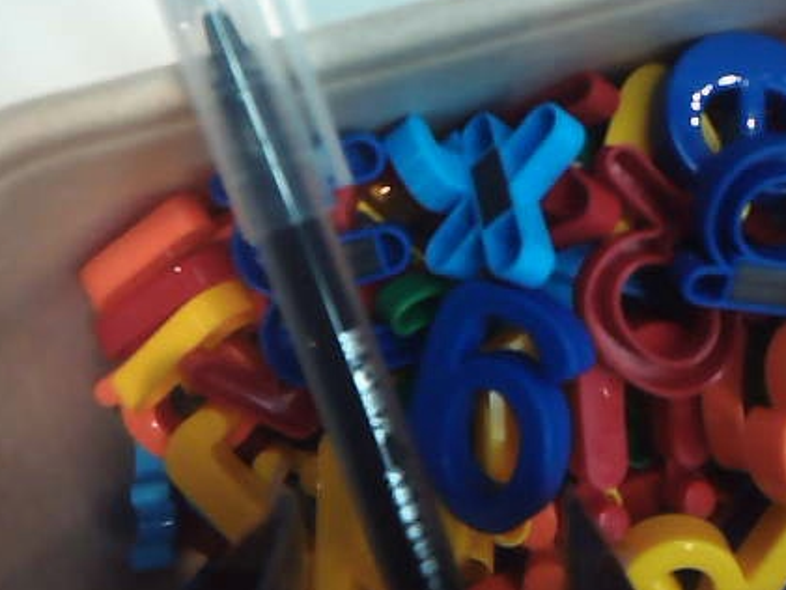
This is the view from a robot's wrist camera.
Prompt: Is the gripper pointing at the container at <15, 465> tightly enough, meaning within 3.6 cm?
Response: No.

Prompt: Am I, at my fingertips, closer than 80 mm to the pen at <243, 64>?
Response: Yes.

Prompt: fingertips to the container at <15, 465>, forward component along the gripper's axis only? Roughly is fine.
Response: About 2 cm along the axis.

